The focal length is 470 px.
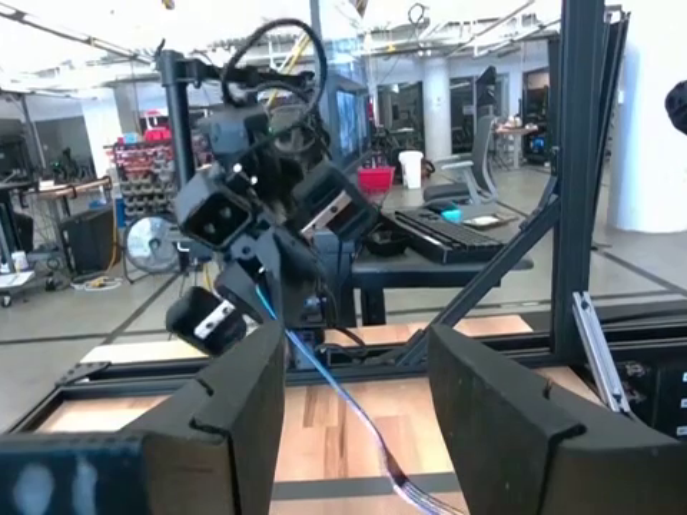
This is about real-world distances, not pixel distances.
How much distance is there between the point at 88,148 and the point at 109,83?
676 mm

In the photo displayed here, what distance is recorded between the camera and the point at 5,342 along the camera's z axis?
9.170ft

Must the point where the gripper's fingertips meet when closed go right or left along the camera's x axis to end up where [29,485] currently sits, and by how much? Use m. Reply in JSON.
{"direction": "left", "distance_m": 0.029}

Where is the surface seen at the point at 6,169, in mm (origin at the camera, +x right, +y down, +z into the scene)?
(-2758, -721, 3621)

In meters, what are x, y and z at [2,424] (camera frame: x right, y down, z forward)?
(-1.527, 0.746, 1.966)

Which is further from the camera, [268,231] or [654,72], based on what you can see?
[654,72]

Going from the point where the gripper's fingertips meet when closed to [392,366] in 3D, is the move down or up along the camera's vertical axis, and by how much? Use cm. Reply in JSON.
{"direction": "down", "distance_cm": 13.2}

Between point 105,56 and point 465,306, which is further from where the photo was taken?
point 105,56

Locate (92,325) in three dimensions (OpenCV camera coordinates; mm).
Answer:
(-1664, 450, 2966)

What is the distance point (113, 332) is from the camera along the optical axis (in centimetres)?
283.7

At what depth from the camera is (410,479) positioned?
466 mm

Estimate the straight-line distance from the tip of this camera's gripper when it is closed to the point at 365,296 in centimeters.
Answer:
87.9

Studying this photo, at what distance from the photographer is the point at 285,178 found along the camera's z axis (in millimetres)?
421

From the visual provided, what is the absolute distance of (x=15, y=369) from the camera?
245.2cm

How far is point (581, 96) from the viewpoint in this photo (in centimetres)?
54.2

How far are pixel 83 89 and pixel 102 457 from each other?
17.684 feet

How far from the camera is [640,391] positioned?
2.144 ft

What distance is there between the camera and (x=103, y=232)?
13.149 ft

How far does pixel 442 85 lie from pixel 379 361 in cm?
421.2

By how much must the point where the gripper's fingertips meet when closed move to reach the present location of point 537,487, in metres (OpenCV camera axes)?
(0.022, 0.011, -0.046)

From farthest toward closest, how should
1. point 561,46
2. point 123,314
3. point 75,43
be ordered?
point 75,43 > point 123,314 > point 561,46

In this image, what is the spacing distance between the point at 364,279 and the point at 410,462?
0.490m

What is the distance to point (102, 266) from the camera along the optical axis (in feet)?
13.125

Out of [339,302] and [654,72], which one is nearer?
[339,302]

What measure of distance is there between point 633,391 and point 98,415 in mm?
734

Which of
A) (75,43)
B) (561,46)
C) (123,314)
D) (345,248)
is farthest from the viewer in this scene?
(75,43)

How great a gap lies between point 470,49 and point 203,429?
193.80 inches
